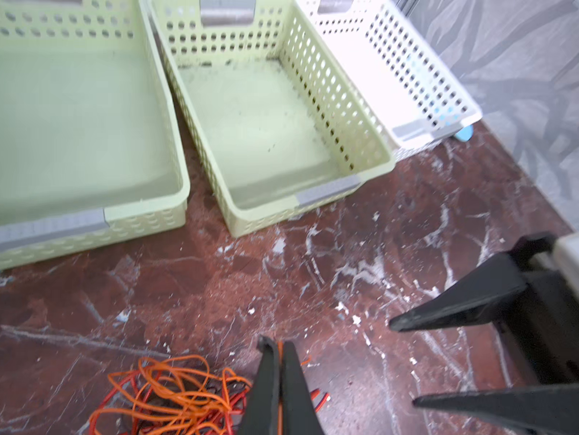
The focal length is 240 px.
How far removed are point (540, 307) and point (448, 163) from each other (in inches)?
15.31

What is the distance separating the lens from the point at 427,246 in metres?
0.373

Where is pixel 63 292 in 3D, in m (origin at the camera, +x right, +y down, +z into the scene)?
(-0.212, 0.066, 0.221)

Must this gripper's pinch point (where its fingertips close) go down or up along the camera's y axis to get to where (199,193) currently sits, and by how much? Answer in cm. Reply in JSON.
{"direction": "up", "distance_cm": 7.9}

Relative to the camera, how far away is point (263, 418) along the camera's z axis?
0.060 m

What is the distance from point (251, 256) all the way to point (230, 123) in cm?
18.3

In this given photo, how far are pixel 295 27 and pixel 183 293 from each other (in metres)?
0.389

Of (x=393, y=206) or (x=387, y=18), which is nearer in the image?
(x=393, y=206)

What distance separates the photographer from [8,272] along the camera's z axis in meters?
0.213

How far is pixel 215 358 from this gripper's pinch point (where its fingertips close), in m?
0.179

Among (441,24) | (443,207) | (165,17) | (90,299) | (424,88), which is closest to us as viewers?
(90,299)

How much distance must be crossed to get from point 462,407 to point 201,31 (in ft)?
1.469

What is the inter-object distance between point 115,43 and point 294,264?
371mm

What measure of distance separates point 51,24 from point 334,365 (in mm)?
504

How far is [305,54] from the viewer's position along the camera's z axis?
0.371 metres

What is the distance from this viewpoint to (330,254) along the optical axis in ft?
1.048

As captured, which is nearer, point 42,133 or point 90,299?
point 90,299

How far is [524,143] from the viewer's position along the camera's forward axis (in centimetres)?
57.1

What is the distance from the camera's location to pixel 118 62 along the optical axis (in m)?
0.325

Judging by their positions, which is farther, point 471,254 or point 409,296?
point 471,254

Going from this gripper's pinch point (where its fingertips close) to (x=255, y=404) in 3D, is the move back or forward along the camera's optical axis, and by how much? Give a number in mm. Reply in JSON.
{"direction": "back", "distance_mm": 30}

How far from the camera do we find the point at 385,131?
31.9 cm

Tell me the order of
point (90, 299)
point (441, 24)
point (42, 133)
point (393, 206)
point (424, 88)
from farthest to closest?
point (441, 24)
point (424, 88)
point (393, 206)
point (42, 133)
point (90, 299)

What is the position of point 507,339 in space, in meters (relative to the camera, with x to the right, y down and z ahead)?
(0.149, 0.078, 0.173)

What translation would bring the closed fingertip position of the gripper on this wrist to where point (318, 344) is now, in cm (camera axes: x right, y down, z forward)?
(3.6, 8.2, 17.9)

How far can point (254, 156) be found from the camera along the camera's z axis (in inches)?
13.21

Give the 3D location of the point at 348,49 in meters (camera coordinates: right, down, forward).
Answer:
(0.119, -0.318, 0.498)
